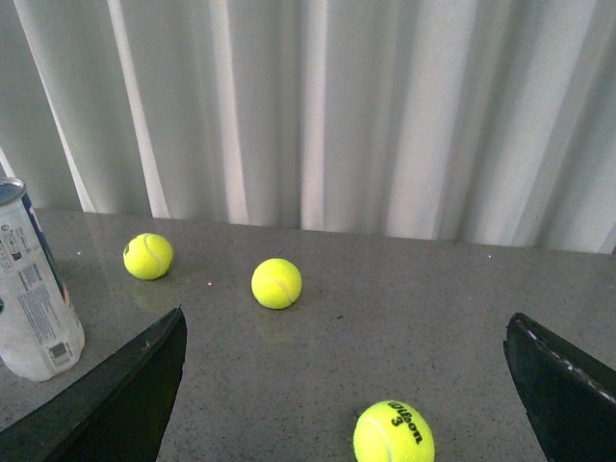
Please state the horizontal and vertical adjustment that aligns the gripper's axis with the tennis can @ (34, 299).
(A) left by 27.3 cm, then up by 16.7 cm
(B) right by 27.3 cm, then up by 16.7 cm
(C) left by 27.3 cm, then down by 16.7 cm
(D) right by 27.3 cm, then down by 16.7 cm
C
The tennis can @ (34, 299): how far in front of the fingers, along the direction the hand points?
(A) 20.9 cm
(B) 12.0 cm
A
